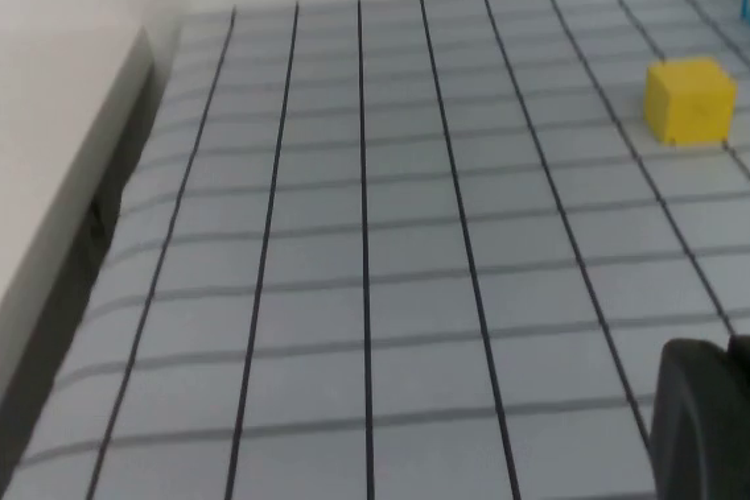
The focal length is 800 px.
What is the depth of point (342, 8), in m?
0.643
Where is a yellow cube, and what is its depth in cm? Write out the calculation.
Pixel: (691, 100)
Edge pixels: (643, 101), (734, 101)
Apparent size = 734 - 643 = 91 px
Actual size ≈ 4.9 cm
Distance = focal length × actual size / apparent size = 800 × 4.9 / 91 = 43.1 cm
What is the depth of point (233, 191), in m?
0.431
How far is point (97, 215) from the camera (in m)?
0.527
